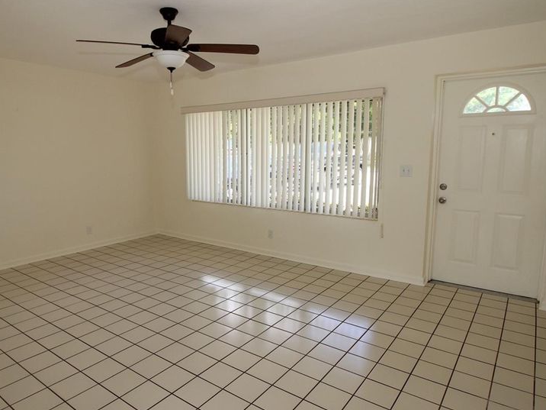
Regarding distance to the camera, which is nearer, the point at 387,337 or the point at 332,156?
the point at 387,337

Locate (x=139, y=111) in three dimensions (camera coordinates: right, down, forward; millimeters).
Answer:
(-2176, -1500, 5890)

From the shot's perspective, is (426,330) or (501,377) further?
(426,330)

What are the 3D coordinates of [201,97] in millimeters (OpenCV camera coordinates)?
(-1081, -1598, 5530)

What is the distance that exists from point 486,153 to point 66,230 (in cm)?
516

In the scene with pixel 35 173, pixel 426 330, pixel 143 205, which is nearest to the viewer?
pixel 426 330

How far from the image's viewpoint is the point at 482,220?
13.0ft

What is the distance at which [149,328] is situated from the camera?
3017 millimetres

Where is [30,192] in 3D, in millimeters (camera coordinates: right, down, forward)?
(-3155, -168, 4577)

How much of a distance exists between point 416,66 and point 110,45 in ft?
10.2

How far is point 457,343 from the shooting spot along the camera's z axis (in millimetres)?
2979

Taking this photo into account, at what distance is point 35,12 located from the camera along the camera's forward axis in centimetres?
279

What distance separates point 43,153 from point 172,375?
374cm

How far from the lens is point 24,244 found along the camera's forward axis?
4570 millimetres

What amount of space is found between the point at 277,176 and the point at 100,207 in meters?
2.73

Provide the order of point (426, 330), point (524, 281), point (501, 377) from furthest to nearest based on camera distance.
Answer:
point (524, 281) > point (426, 330) > point (501, 377)

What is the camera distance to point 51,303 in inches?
135

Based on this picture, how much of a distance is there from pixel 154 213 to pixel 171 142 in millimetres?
1288

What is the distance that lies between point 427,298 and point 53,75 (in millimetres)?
5160

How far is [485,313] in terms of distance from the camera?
3511mm

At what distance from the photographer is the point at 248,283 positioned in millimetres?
4126

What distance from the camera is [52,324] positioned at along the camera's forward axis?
118 inches

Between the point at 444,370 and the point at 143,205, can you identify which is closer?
the point at 444,370
